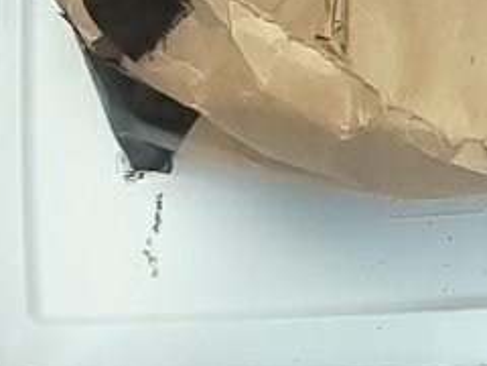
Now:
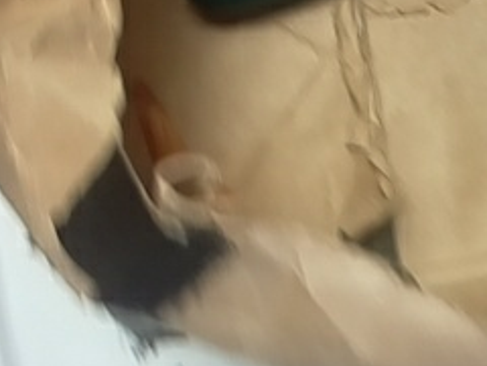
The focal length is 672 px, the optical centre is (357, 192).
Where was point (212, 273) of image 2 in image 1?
[176, 31]
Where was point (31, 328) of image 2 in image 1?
[49, 149]
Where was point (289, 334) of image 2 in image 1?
[219, 76]
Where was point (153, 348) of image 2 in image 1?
[141, 176]
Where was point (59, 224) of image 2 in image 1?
out of view
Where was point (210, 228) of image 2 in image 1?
out of view
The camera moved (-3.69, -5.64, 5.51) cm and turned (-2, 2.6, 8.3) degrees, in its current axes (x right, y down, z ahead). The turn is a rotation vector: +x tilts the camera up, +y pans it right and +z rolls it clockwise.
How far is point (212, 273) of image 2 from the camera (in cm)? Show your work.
In image 1: (176, 31)
Lens distortion: small
With the camera's turn undone = (176, 31) rotated by (2, -2.6, -8.3) degrees = (118, 34)
Parallax in y = 34 − 273 = -239 px
Pixels from centre = 34 − 192 = -158 px
Depth = (focal length × move down − pixels from centre × move ahead) ÷ parallax = (672 × (-5.64) − (-158) × 5.51) ÷ (-239) = (-3790.08 − (-870.58)) ÷ (-239) = -2919.5 ÷ (-239) = 12.2 cm
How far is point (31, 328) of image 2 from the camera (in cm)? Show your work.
In image 1: (49, 149)
Lens distortion: too large to triangulate
Depth ≈ 23.3 cm
